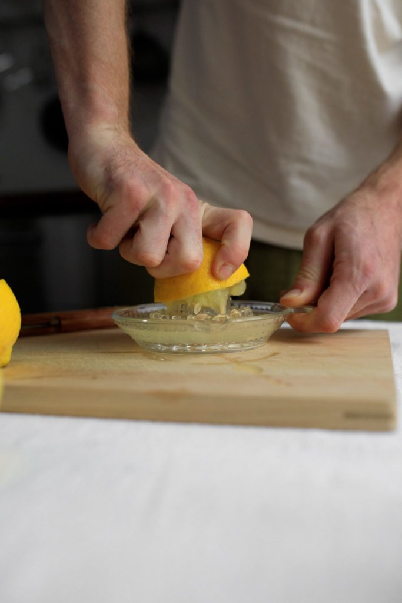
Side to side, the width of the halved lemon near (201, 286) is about 7.0 centimeters.
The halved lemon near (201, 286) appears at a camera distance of 67.3 centimeters.
